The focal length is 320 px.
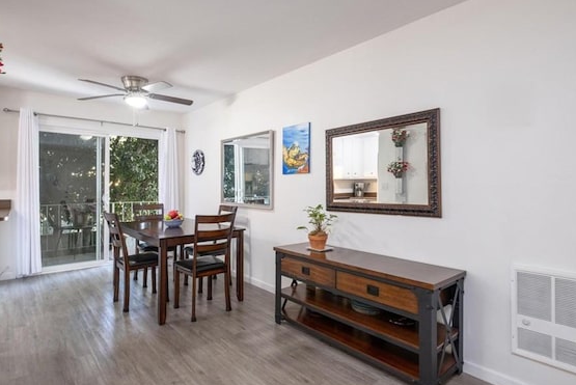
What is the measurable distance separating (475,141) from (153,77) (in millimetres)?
3337

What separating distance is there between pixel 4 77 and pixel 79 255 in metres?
2.57

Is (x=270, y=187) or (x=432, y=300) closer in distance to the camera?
(x=432, y=300)

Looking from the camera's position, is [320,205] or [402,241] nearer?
[402,241]

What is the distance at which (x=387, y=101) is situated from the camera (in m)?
2.66

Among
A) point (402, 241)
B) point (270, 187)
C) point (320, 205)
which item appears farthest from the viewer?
point (270, 187)

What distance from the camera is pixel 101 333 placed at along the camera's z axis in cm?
269

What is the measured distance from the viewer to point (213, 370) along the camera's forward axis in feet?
7.27

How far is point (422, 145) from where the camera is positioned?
2.43 meters

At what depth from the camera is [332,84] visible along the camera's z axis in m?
3.12

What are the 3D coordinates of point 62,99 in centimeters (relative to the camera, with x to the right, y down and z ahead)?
(-322, -134, 454)

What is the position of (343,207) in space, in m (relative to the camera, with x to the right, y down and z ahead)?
(0.50, 0.13, 2.99)

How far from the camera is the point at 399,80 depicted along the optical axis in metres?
2.58

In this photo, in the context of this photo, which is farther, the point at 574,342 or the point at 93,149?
the point at 93,149

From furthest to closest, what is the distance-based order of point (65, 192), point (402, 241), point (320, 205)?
point (65, 192), point (320, 205), point (402, 241)

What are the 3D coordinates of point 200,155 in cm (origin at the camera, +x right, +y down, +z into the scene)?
(-141, -61, 522)

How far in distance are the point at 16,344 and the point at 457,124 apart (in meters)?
3.69

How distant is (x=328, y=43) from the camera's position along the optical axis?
2854 millimetres

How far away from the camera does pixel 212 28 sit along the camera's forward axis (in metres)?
2.57

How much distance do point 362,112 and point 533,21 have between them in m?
1.26

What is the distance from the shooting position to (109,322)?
291 centimetres

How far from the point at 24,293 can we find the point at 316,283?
344 centimetres

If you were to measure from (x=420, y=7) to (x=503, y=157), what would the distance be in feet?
3.89
